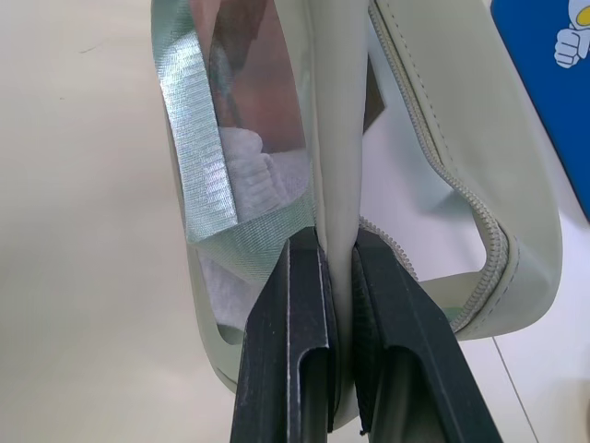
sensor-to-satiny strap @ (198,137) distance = 5.8 inches.
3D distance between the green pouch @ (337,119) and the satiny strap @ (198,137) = 3.3 inches.
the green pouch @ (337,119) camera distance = 3.1 inches.
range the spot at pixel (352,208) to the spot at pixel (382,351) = 1.2 inches.
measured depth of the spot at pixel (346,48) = 3.1 inches.
